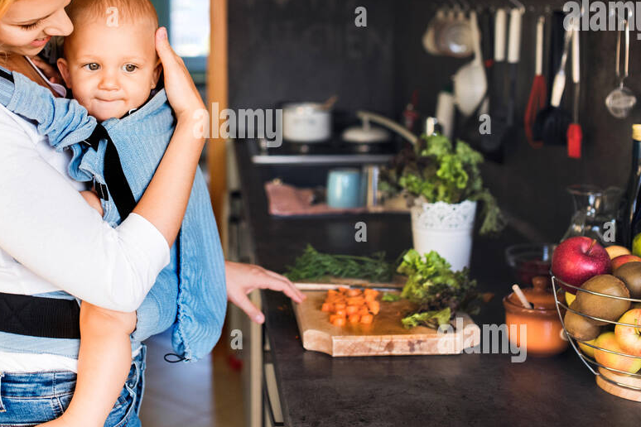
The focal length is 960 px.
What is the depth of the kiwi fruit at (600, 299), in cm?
131.2
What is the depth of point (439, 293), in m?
1.651
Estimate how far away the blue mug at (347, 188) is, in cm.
270.3
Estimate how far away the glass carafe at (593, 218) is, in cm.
161.6
